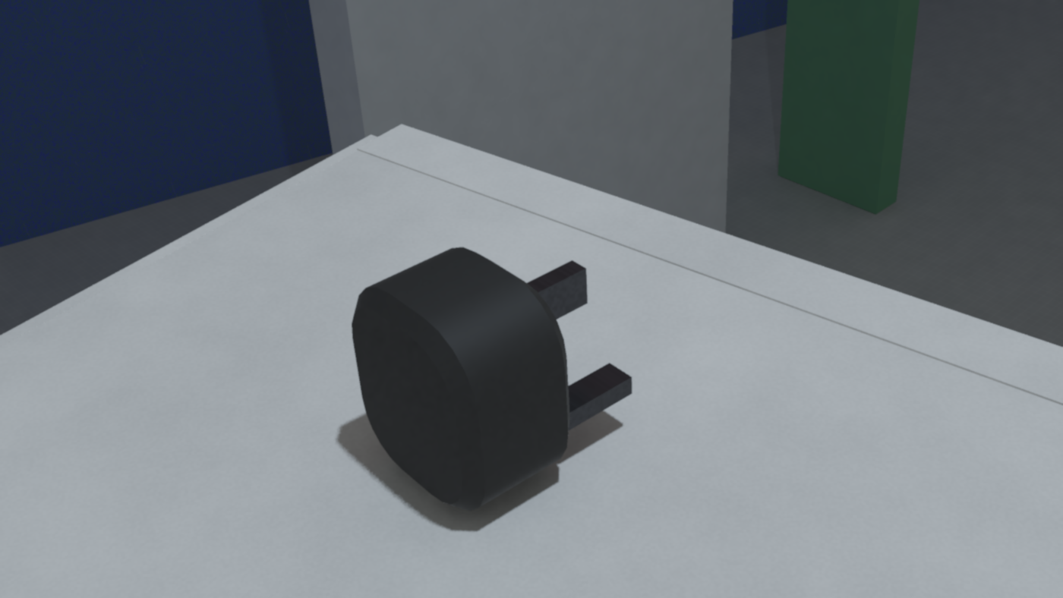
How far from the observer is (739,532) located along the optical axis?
0.23m

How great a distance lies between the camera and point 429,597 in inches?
8.72

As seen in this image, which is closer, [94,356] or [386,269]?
[94,356]

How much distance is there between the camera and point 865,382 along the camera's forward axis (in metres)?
0.26

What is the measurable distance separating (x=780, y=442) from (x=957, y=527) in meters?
0.04

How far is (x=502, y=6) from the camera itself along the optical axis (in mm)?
2077

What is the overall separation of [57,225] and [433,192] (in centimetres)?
289.9

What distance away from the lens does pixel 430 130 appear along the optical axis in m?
2.07

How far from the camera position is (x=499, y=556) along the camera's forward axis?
22.9cm

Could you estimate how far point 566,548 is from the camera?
0.753 ft

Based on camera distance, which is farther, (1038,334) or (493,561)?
(1038,334)

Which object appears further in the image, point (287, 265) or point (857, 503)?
point (287, 265)

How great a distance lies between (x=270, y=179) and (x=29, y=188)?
0.55m

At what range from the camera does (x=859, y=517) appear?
232mm

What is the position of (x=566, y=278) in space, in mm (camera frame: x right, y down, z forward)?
(7, -4, 243)

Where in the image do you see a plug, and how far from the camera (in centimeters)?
(474, 372), 21.5 centimeters

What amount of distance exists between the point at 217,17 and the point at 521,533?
114.79 inches

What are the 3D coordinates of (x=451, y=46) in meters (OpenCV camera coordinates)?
(-0.125, -0.394, 2.036)
